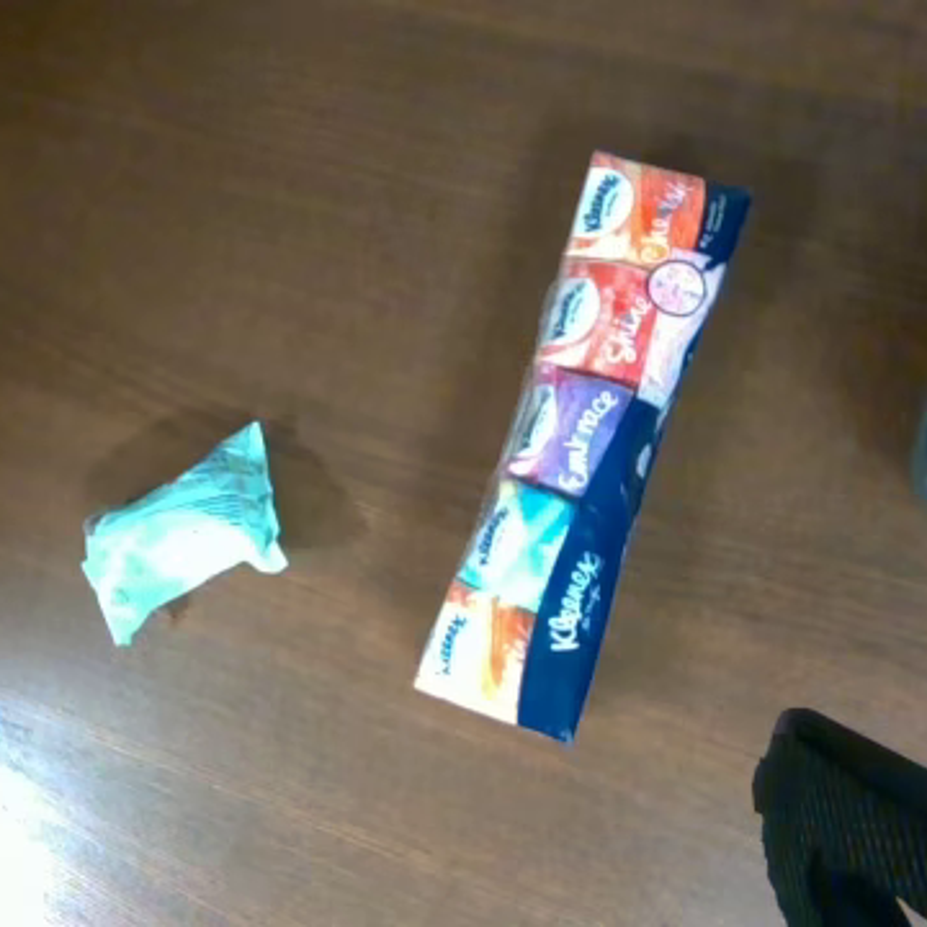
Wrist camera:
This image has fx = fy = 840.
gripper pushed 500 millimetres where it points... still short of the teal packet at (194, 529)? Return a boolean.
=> false
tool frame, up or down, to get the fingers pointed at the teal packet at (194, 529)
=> down
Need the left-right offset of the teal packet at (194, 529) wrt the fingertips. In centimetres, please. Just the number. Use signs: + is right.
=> -8.1
